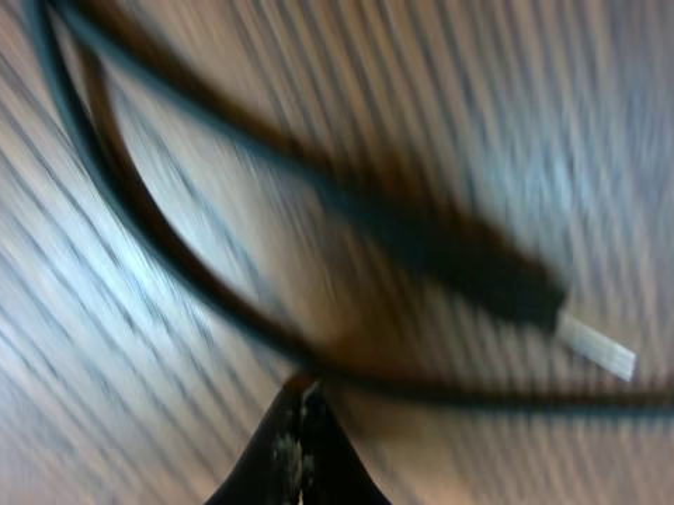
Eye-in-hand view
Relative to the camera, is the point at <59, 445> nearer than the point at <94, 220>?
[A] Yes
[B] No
B
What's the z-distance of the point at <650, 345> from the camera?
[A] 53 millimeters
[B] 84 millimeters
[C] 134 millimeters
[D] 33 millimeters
B
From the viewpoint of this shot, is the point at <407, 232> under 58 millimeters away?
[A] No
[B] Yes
A
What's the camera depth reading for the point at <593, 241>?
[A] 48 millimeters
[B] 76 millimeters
B
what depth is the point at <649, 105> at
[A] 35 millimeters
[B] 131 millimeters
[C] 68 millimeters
C
